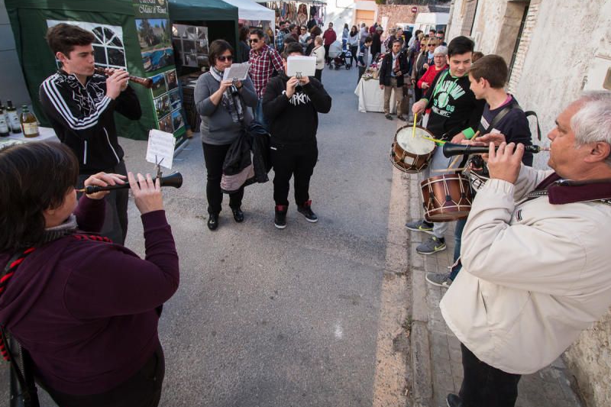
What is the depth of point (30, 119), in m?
3.482
